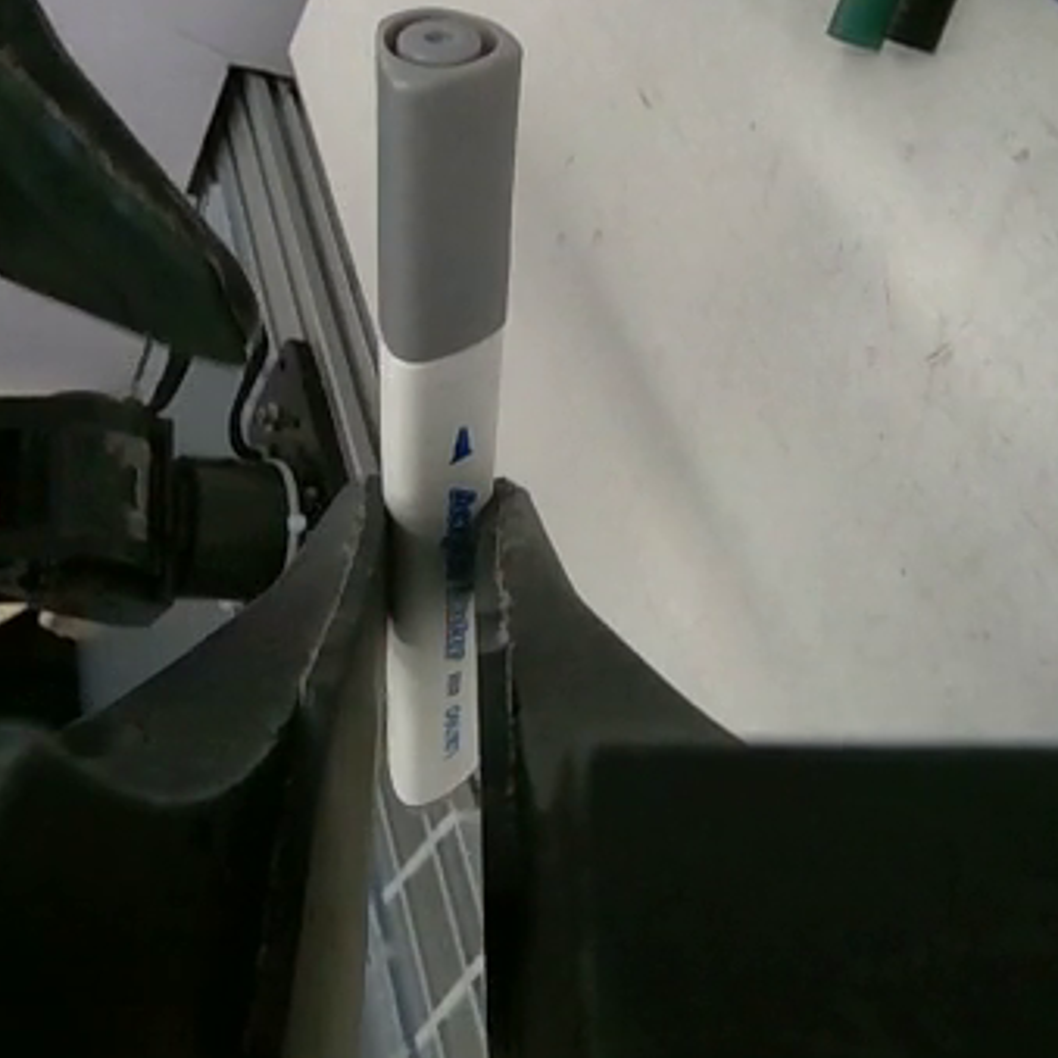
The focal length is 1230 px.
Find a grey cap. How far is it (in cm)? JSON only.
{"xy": [447, 67], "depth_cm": 9.7}
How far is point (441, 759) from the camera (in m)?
0.16
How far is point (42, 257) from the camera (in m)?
0.17
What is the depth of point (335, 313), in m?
0.59
